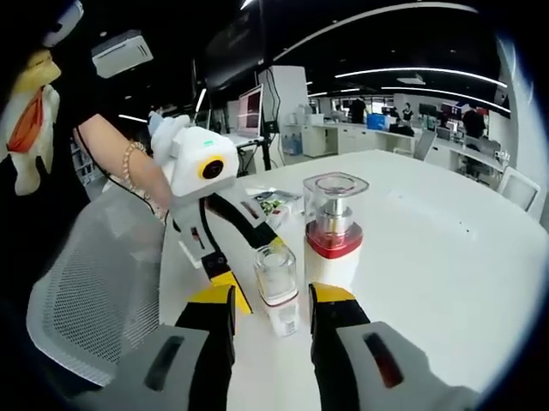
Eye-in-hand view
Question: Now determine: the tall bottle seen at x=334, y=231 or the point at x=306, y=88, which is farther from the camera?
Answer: The point at x=306, y=88 sits farther back.

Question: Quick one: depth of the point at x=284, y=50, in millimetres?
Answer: That's 3025 millimetres.

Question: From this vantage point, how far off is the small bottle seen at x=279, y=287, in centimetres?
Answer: Looks like 12.4 centimetres.

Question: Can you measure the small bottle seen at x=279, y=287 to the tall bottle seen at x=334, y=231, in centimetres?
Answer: 5.7 centimetres or so.

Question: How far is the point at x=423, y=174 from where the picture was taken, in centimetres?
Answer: Approximately 54.8 centimetres.

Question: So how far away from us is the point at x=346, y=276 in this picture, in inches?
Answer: Estimated at 5.1 inches.

